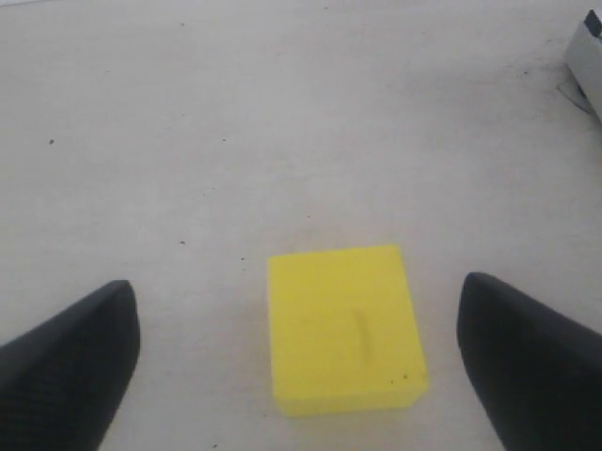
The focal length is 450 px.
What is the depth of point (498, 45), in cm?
34.8
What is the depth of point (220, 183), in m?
0.302
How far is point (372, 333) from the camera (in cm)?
18.7
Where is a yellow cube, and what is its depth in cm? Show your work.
Pixel: (348, 349)
Opposite edges: (271, 337), (416, 324)
Apparent span = sqrt((416 - 271)^2 + (337 - 324)^2) = 146 px
Physical span ≈ 6.0 cm
Distance = focal length * physical span / apparent span = 450 * 6.0 / 146 = 18.5 cm
